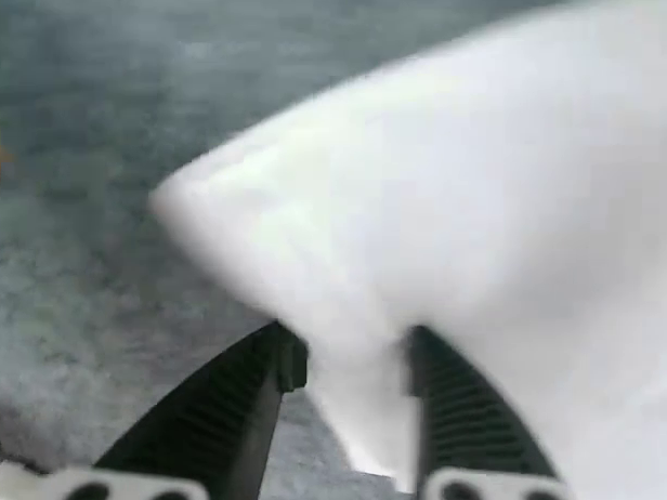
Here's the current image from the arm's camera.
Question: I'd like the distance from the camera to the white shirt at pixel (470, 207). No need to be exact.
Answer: 9 centimetres

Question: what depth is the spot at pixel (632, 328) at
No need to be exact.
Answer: 10 centimetres

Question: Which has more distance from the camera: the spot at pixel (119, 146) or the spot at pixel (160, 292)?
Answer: the spot at pixel (160, 292)

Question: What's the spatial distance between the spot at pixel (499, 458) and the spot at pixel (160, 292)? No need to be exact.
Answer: 8 centimetres

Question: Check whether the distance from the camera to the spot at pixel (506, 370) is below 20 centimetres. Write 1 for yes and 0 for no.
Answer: 1

